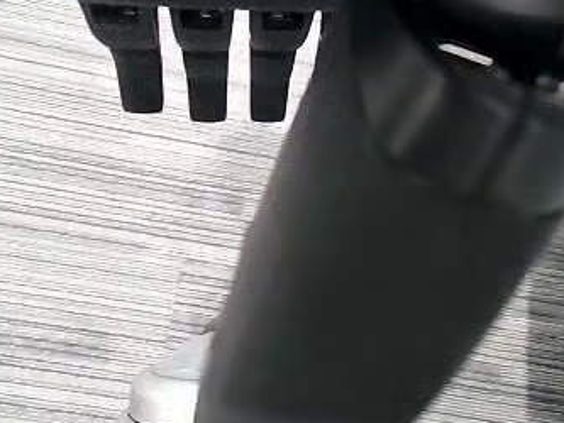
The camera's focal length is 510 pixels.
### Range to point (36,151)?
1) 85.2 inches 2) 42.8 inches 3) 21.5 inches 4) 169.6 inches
3) 21.5 inches

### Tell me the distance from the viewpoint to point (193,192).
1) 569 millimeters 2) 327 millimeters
1) 569 millimeters

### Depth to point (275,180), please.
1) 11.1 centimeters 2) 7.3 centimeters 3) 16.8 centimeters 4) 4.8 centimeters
2) 7.3 centimeters

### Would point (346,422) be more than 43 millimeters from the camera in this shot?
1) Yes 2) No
1) Yes

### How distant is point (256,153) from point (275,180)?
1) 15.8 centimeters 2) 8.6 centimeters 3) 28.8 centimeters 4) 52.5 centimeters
4) 52.5 centimeters

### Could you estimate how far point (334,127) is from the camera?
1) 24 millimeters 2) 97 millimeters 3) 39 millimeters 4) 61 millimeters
4) 61 millimeters

